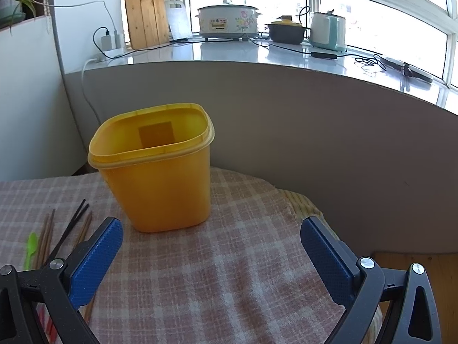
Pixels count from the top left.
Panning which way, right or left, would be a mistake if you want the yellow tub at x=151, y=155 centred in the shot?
Right.

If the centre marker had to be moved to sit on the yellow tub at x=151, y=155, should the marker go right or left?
Left.

